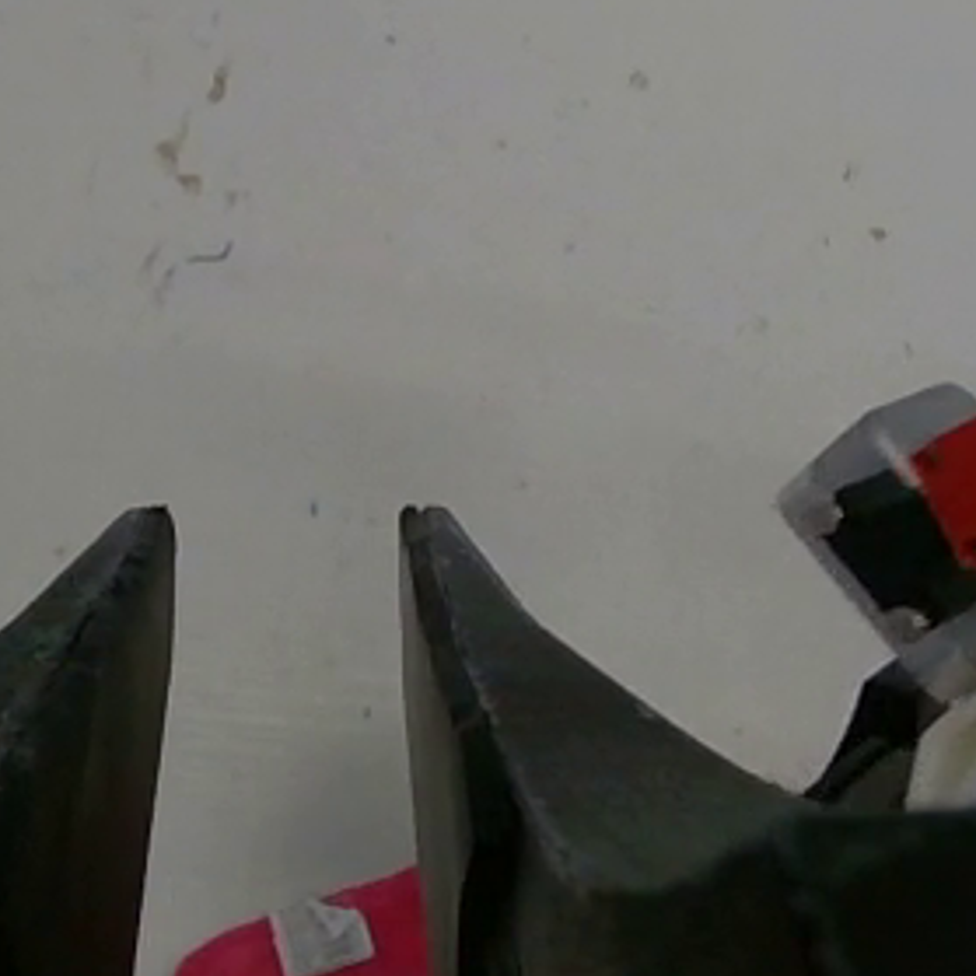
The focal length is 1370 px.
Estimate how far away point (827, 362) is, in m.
0.489
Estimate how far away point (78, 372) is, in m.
0.424
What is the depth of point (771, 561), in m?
0.450
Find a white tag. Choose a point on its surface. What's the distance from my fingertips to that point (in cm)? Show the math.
Where the fingertips would meet: pixel (289, 530), depth ~ 14.8 cm
White tag: pixel (323, 939), depth ~ 36.9 cm
Ahead = object depth - fingertip depth = 36.9 - 14.8 = 22.1 cm
Right of the fingertips ~ -0.3 cm
Down from the fingertips ~ 14.8 cm
Total distance = sqrt(ahead**2 + right**2 + down**2) = sqrt(22.1**2 + (-0.3)**2 + 14.8**2) = 26.6 cm
